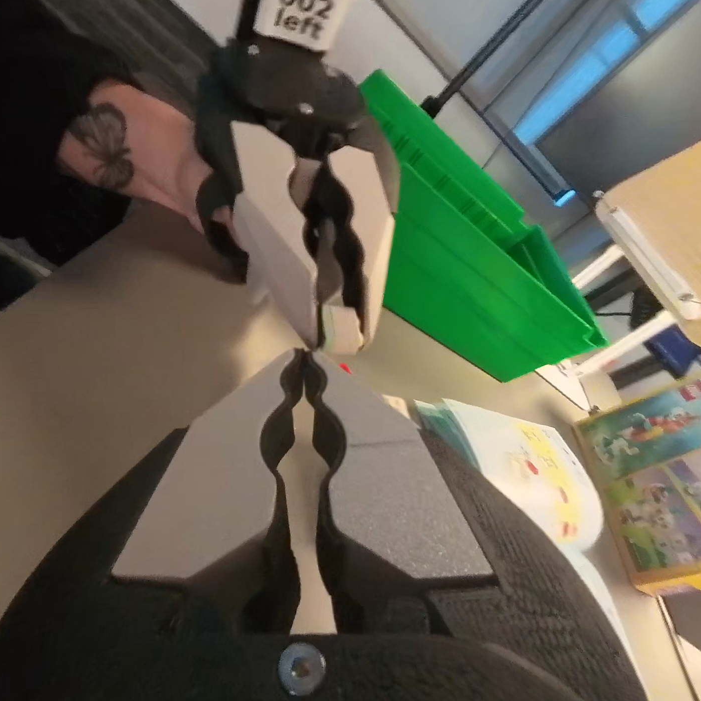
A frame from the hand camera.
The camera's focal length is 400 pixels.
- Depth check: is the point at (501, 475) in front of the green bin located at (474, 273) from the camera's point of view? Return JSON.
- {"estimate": true}
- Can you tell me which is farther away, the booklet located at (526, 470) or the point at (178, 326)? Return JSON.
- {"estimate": "booklet located at (526, 470)"}
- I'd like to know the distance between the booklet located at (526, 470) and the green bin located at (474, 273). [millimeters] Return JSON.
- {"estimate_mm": 160}
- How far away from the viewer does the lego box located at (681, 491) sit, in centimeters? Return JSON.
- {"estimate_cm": 41.7}
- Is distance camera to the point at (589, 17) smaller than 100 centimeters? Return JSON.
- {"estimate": false}
